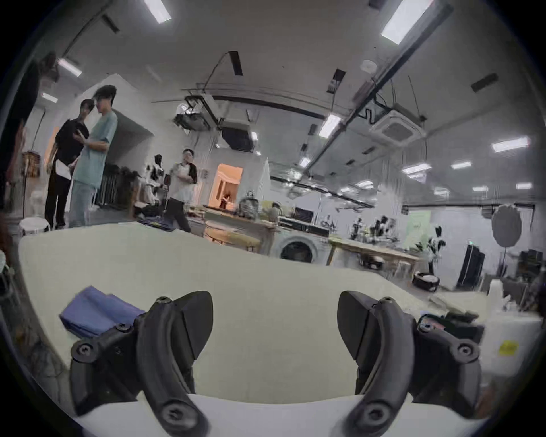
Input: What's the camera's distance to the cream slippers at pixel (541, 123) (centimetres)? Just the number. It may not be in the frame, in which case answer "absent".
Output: absent
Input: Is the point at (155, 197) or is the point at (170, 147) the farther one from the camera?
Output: point at (170, 147)
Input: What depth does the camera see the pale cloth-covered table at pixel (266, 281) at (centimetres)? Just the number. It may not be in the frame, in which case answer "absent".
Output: 73
